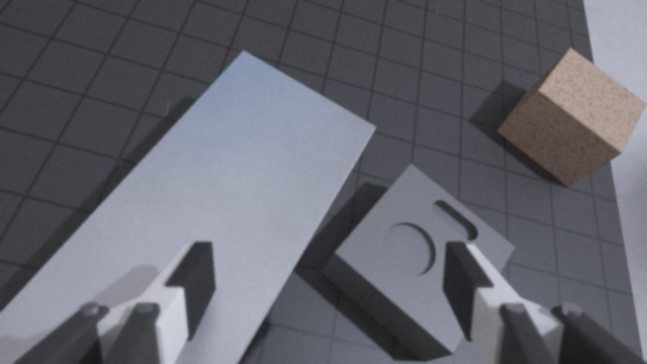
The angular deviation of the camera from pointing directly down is 30°.
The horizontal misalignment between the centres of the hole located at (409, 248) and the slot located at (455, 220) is 3.7cm.
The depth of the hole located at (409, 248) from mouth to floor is 0.4cm.
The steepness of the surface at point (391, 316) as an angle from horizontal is 90°.
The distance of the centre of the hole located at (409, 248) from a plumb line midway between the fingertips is 7.2cm.
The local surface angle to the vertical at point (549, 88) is 89°.
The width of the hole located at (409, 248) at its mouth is 3.2cm.
